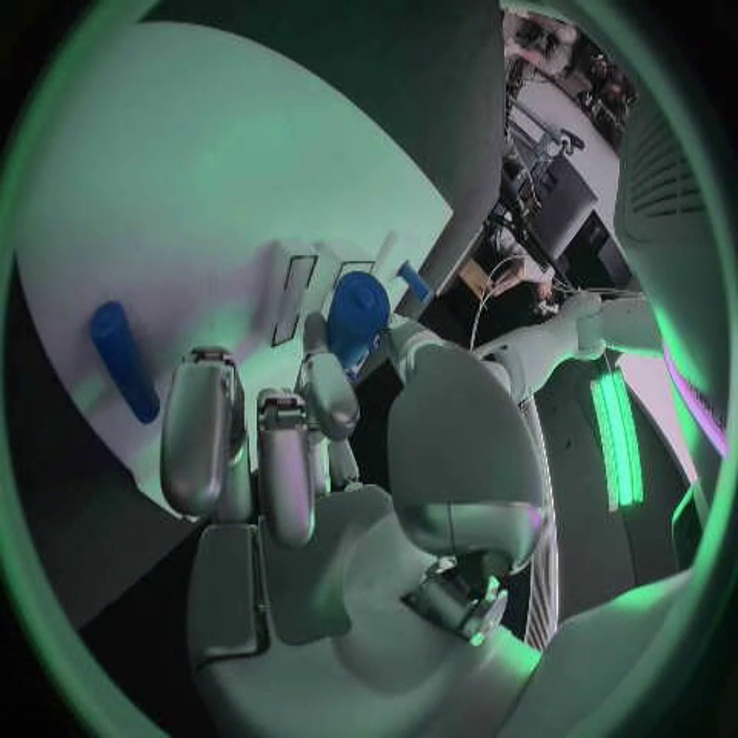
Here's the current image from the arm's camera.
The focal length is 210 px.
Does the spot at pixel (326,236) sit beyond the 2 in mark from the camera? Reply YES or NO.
YES
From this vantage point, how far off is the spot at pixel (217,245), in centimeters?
6.9 cm, roughly.
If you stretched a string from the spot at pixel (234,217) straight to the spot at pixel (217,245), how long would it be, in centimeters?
The distance is about 1.2 cm.
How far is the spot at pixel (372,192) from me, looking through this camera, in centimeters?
About 12.2 cm.
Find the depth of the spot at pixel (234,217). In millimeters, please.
Roughly 68 mm.
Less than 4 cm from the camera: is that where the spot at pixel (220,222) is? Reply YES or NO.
NO
